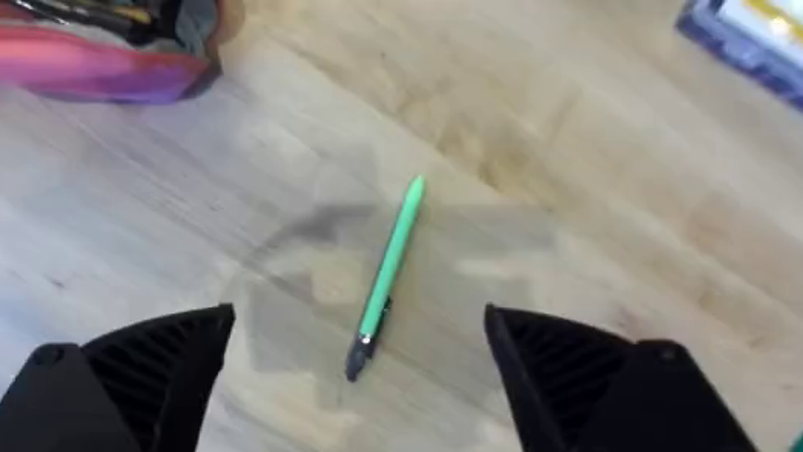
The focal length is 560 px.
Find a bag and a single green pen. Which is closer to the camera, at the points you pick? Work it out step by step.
Bag: pixel (71, 48), depth: about 29.3 cm
Single green pen: pixel (386, 277), depth: about 37.8 cm
Comparison: 29.3 < 37.8
Closer: bag
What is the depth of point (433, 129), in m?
0.382
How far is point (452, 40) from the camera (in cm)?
38.0
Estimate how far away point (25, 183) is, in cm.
36.3
